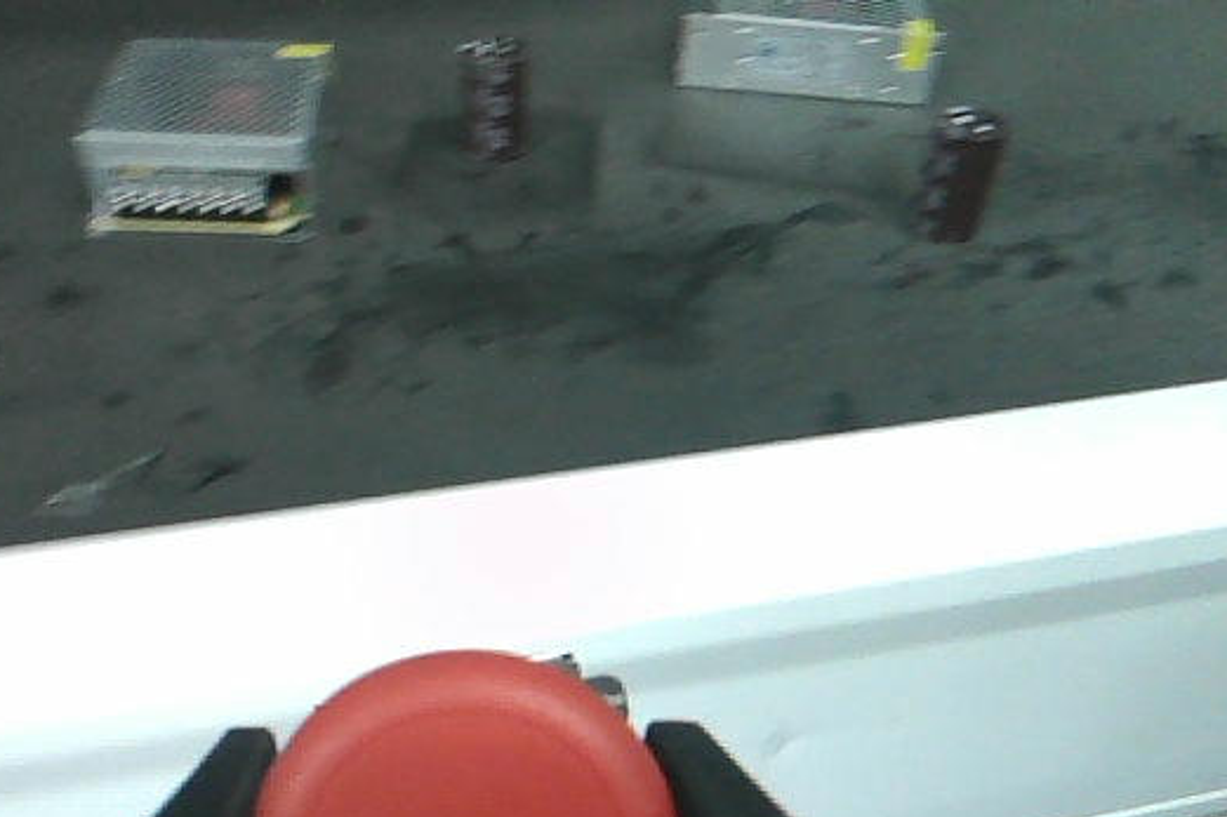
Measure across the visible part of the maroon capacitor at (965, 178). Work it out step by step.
Real size ≈ 2.9 cm
Edges: (926, 165), (991, 187)
Apparent size = sqrt((991 - 926)^2 + (187 - 165)^2) = 69 px
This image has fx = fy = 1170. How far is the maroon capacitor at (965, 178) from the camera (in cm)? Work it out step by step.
Distance = focal length * real size / apparent size = 1170 * 2.9 / 69 = 49.2 cm
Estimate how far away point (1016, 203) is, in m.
0.553
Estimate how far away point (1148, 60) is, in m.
0.679
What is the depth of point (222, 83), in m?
0.550
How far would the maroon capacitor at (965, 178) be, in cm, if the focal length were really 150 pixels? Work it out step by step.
Distance = focal length * real size / apparent size = 150 * 2.9 / 69 = 6.3 cm
